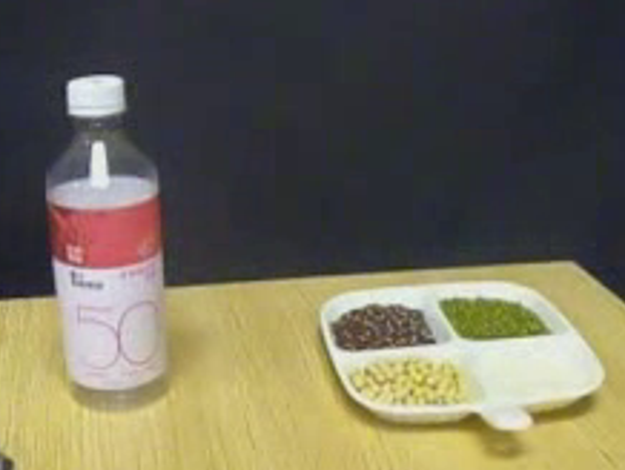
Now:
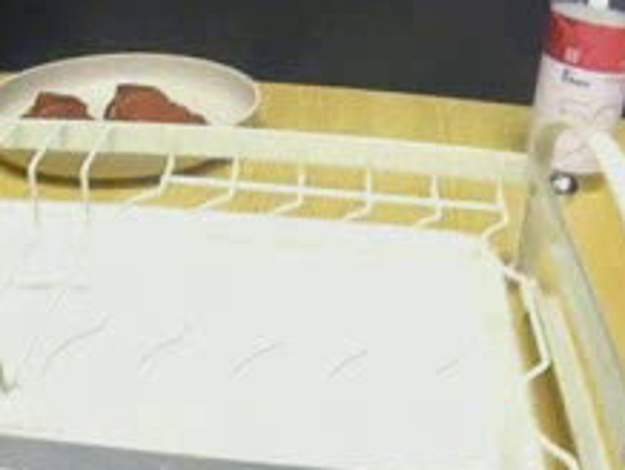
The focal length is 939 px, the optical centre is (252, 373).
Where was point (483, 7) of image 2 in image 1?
[44, 173]
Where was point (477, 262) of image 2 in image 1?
out of view
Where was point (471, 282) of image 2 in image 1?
out of view
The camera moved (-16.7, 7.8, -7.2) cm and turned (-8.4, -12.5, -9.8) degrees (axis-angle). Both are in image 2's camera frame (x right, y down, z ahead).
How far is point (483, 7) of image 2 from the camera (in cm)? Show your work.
Same point in image 1: (44, 173)
Lens distortion: too large to triangulate
Depth: about 73.0 cm
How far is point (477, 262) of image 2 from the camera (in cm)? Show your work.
Same point in image 1: out of view, so can't triangulate
Depth: about 47.3 cm
